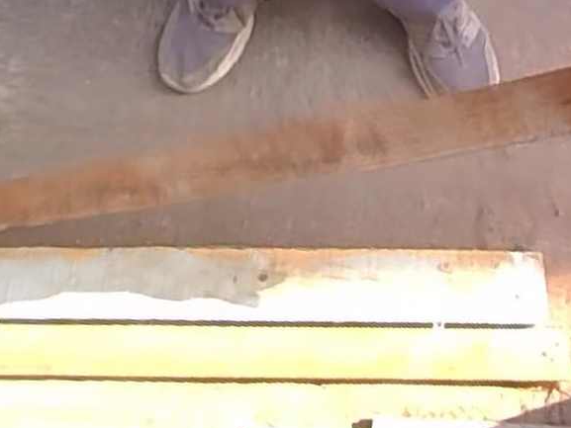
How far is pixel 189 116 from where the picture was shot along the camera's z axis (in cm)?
108.2

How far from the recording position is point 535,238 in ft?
3.388

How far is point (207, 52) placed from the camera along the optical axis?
1021mm

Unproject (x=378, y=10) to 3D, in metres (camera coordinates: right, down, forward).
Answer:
(0.137, -0.299, 1.075)

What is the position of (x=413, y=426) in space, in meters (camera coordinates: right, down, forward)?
(0.159, 0.258, 0.970)

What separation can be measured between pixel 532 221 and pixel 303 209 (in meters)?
0.317

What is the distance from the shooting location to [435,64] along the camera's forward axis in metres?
0.998

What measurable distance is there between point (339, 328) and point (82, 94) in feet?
1.567

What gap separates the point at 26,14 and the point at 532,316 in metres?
0.824

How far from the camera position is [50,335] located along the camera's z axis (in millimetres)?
1009

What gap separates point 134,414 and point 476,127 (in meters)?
0.570

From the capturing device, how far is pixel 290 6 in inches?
43.00

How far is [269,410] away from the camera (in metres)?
0.963

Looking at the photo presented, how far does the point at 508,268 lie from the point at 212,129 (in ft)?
1.475

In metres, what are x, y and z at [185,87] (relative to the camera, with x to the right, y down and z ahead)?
(-0.135, -0.175, 1.020)

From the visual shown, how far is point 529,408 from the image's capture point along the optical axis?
3.200 ft

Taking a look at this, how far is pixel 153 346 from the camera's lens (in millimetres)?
998
